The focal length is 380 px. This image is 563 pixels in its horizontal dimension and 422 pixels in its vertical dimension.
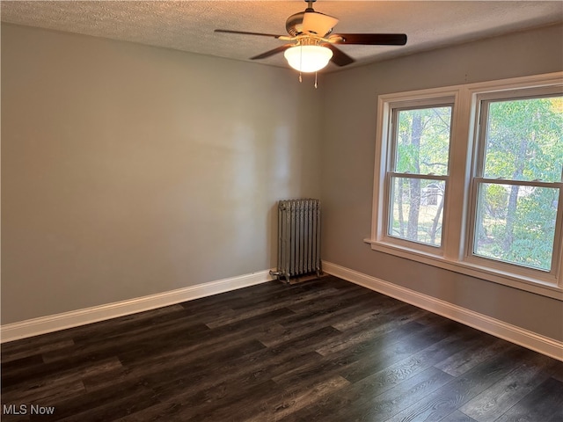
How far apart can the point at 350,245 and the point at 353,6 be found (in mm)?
2702

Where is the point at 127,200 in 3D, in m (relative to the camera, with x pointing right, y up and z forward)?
(-1.38, 0.09, 3.42)

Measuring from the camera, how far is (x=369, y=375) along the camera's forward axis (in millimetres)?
2633

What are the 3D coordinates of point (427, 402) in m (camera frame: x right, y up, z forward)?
(0.91, -1.19, 2.37)

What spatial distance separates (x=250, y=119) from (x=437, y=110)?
1.86 m

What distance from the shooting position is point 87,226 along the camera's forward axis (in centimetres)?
326

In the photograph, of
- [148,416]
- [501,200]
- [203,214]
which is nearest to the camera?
[148,416]

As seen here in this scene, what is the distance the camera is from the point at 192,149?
12.2 ft

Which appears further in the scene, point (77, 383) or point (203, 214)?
point (203, 214)

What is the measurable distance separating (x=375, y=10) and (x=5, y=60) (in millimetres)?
2650

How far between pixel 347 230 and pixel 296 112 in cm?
150

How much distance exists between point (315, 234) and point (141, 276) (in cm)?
202

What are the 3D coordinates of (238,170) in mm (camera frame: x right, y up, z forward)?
(-454, 435, 4062)

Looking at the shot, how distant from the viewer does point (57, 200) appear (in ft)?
10.2

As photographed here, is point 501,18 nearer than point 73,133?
Yes

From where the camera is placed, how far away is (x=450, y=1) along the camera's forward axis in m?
2.30

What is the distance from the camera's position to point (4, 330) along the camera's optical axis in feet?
9.86

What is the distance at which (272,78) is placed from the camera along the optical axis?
418 centimetres

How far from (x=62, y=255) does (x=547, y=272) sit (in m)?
3.89

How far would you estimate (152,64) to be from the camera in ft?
11.2

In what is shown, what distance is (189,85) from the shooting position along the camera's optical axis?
363 centimetres

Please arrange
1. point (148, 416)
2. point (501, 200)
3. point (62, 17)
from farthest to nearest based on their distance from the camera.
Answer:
point (501, 200), point (62, 17), point (148, 416)

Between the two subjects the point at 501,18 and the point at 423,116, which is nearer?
the point at 501,18
